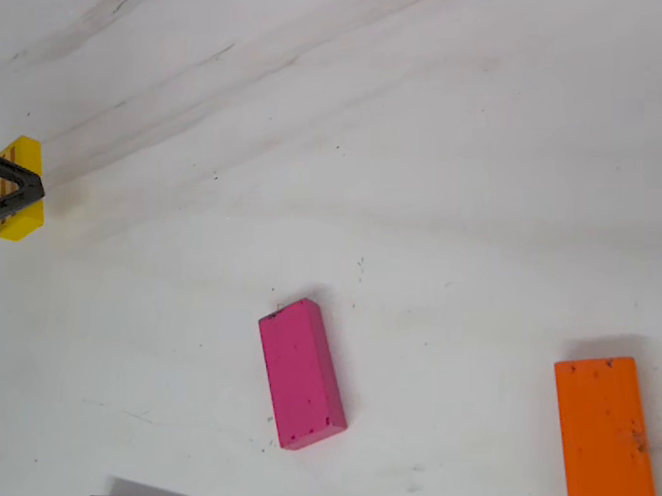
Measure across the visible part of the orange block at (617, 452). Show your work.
Actual span ≈ 3.0 cm
Edges: (563, 459), (649, 449)
Span in the image = √((649 − 563)² + (459 − 449)²) = 87 px
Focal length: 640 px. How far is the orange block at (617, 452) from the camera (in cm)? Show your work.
Distance from the camera = focal length × actual span ÷ span in the image = 640 × 3.0 ÷ 87 = 22.1 cm
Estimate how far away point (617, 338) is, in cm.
25.8
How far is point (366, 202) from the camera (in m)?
0.334
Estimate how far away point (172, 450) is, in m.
0.334
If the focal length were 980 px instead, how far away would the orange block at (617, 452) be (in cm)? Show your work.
Distance from the camera = focal length × actual span ÷ span in the image = 980 × 3.0 ÷ 87 = 33.8 cm
